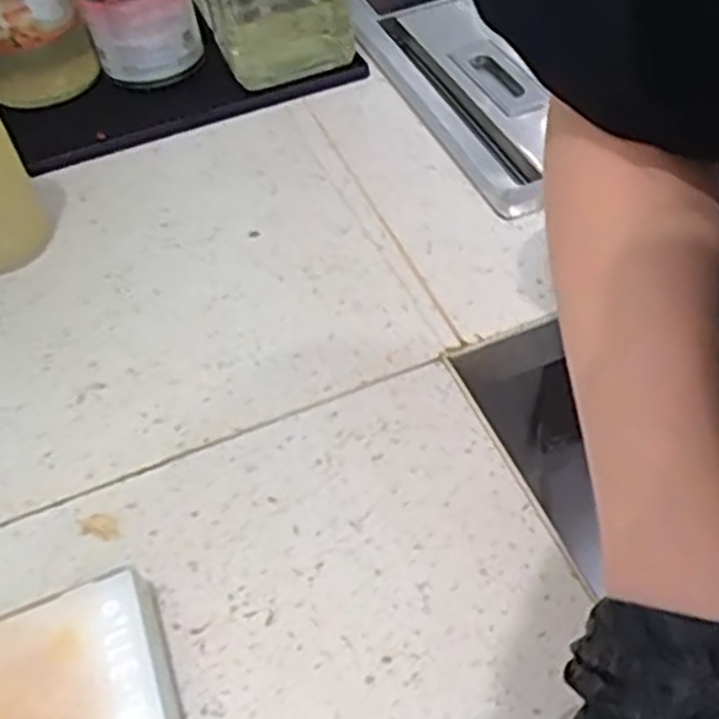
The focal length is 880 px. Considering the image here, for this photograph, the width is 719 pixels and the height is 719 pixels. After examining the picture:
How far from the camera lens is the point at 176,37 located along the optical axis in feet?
2.233

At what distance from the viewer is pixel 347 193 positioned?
23.61 inches

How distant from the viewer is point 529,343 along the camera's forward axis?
1.678 feet

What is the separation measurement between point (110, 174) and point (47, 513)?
278 mm

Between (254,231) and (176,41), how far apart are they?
0.203 metres

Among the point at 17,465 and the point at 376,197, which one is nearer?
the point at 17,465

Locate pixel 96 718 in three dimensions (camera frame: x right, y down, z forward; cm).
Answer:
(-10.3, 14.1, 36.3)

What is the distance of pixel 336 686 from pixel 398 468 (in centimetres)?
11.2

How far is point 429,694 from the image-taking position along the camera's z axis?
0.375m

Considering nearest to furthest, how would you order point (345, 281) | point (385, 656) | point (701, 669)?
point (701, 669) < point (385, 656) < point (345, 281)

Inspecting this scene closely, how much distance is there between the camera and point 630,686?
10.97 inches

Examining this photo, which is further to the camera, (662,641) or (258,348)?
(258,348)

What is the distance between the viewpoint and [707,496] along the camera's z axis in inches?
11.24

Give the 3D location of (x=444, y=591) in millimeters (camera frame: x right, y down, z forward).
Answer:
(39, 105, 403)

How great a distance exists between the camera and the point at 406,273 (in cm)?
54.3

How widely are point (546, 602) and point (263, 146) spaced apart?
399 mm

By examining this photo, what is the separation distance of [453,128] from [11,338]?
0.330m

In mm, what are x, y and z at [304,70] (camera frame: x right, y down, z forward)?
(-43, -227, 685)

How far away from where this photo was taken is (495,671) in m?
0.377

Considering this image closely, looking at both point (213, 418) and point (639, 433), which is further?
point (213, 418)

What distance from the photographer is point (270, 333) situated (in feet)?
1.720

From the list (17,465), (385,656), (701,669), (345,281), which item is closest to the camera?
(701,669)
